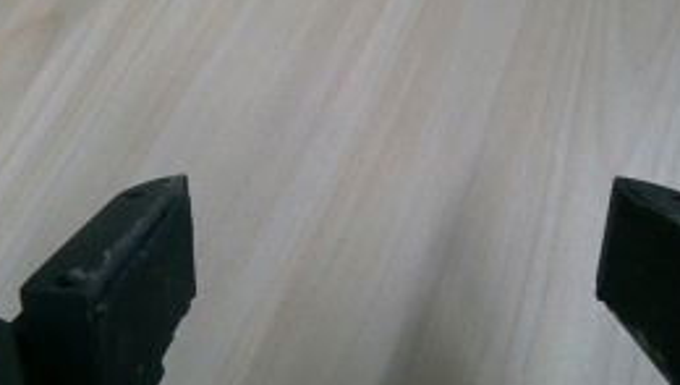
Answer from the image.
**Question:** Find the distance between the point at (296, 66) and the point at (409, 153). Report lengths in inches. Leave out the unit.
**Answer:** 1.7

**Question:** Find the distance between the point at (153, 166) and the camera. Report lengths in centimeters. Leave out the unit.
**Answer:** 15.2

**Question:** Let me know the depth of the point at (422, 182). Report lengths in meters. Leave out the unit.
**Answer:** 0.154

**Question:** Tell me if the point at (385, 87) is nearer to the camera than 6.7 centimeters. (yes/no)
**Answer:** No.

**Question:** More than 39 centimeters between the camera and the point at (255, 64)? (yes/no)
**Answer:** No.

